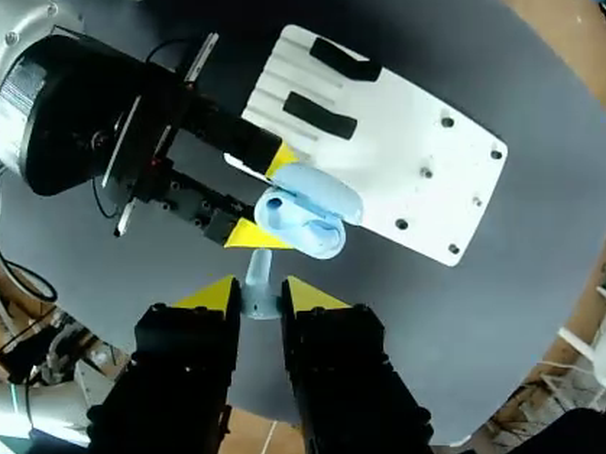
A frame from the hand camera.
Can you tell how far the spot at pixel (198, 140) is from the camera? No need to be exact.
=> It's about 29cm away.
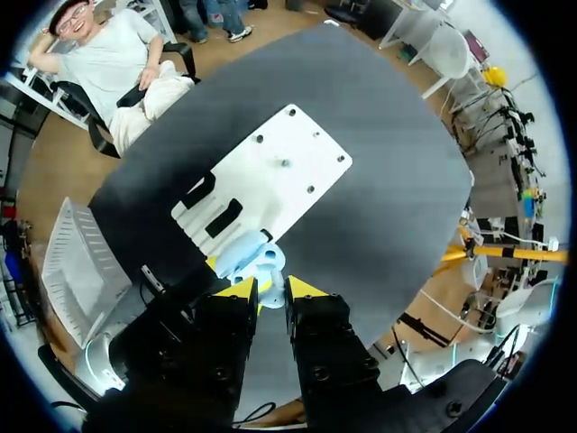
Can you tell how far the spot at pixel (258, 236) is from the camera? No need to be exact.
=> It's about 14cm away.
